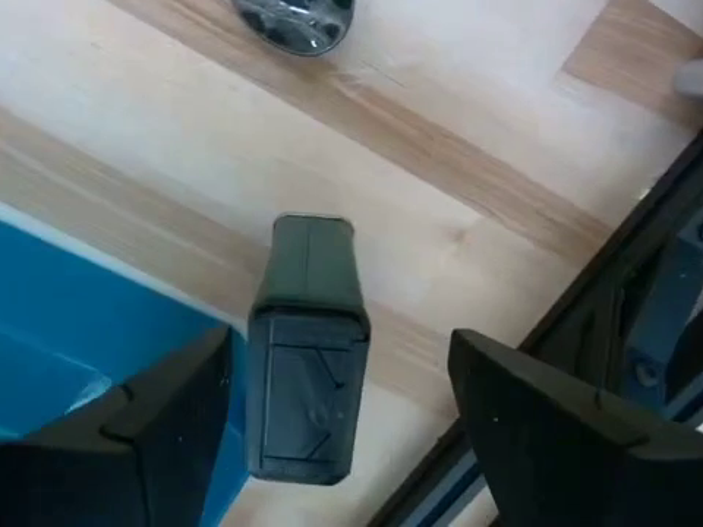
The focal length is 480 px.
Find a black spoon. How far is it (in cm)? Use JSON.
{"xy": [303, 27], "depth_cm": 14.8}
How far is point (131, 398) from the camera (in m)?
0.069
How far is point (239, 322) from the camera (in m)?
0.211
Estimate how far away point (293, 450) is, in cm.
13.0
